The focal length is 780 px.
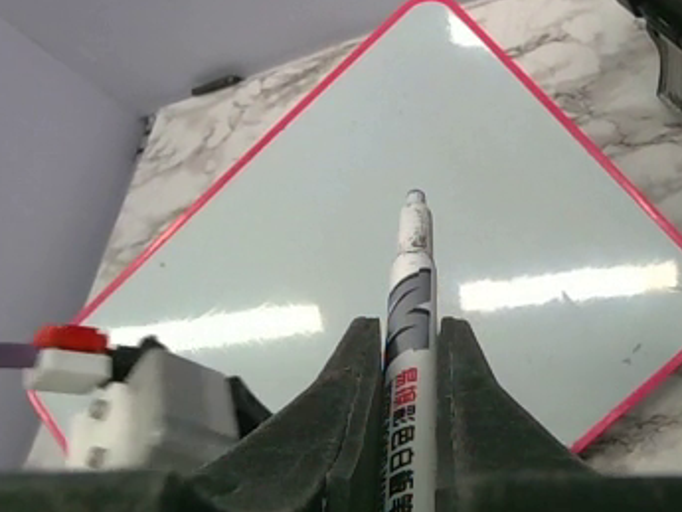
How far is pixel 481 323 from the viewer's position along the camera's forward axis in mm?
497

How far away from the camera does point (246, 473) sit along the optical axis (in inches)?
3.23

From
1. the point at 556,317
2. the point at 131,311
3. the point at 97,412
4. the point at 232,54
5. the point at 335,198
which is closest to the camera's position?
the point at 97,412

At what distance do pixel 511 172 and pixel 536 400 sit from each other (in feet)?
0.482

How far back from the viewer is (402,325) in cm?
14.0

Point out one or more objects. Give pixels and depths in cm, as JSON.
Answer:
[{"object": "white marker", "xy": [408, 301], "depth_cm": 14.8}]

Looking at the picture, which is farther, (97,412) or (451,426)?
(97,412)

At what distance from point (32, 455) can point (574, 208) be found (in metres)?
0.666

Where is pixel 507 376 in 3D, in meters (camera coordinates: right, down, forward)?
(0.106, 0.077, 0.489)

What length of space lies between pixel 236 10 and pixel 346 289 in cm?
47.6

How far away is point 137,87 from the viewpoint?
105.2cm

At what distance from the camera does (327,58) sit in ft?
2.910

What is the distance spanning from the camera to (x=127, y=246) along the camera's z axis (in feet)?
3.110

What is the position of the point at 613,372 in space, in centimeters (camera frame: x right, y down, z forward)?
(16.9, 7.3, 46.6)

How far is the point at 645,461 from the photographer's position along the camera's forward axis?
46.9 centimetres

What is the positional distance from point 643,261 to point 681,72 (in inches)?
6.57

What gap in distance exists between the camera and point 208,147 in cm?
94.3

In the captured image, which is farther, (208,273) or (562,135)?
(208,273)
